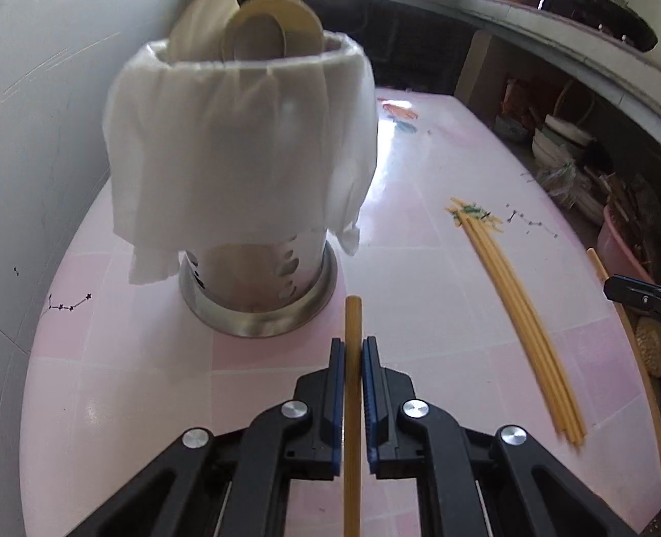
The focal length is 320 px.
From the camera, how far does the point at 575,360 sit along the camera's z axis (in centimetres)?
21.1

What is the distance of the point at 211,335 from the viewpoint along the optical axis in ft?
0.638

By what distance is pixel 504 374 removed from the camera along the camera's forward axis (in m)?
0.199

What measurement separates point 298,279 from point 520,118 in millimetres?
1013

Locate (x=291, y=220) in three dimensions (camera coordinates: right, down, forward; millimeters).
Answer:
(-15, -19, 122)

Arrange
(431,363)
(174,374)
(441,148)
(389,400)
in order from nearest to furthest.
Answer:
1. (389,400)
2. (174,374)
3. (431,363)
4. (441,148)

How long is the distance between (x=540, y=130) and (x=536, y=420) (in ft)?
2.783

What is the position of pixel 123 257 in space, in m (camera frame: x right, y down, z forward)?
(-0.172, -0.010, 0.221)

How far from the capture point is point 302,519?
130 millimetres

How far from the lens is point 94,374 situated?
0.159m

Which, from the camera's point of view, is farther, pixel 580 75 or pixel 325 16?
pixel 325 16

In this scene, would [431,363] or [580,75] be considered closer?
[431,363]

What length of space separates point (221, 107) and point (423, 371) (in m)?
0.189

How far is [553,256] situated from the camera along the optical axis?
0.295 m

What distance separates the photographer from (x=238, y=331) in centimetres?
19.7

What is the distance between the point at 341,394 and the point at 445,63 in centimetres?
164.7

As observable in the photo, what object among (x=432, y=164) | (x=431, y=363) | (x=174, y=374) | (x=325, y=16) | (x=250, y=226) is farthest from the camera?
(x=325, y=16)

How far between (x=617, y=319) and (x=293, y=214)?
14.70 inches

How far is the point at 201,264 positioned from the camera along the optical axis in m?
0.175

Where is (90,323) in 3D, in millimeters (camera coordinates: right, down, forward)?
(-177, 39, 180)

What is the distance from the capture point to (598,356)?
0.706 feet

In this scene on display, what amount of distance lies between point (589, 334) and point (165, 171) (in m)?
0.356

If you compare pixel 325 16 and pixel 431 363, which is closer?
pixel 431 363
